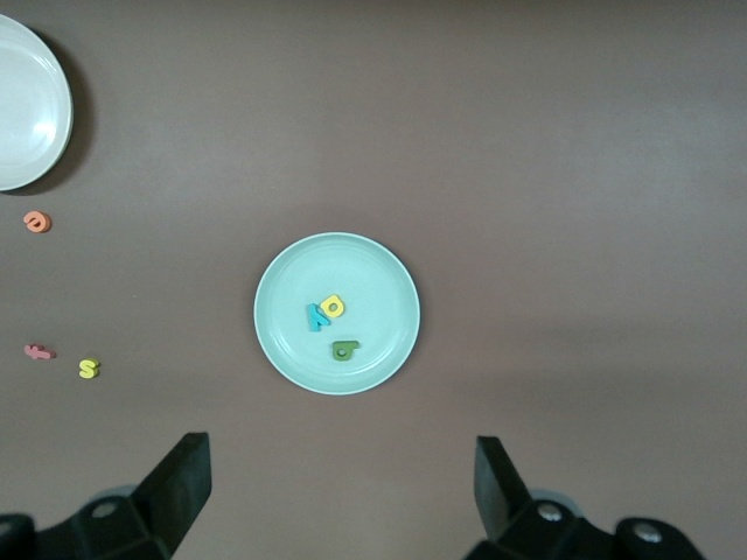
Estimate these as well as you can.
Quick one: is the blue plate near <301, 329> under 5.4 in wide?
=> No.
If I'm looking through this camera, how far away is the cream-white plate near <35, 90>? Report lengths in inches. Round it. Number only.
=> 21
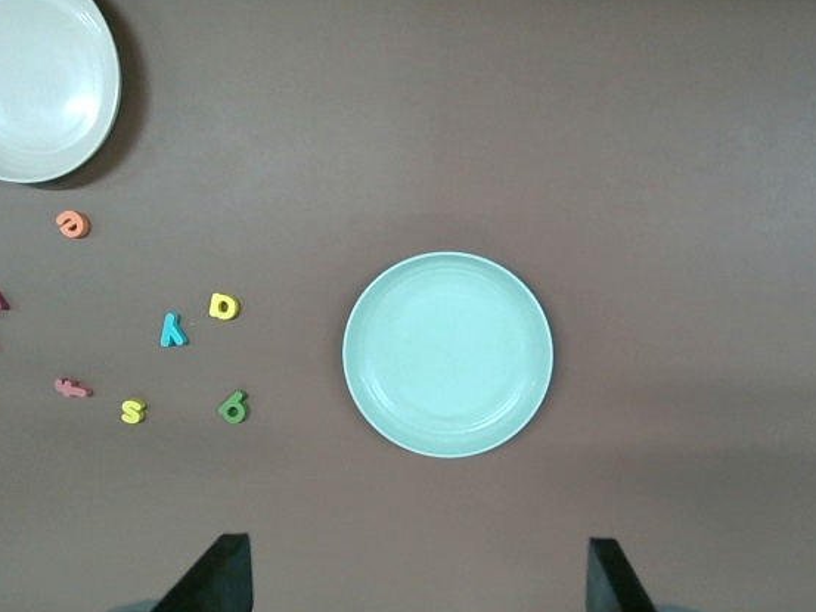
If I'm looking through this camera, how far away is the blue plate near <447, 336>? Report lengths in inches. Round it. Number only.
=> 22
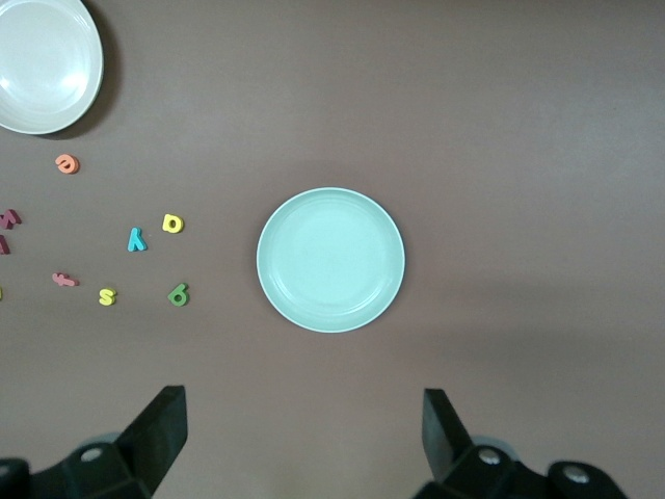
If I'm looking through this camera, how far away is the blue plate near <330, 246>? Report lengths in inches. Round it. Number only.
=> 22
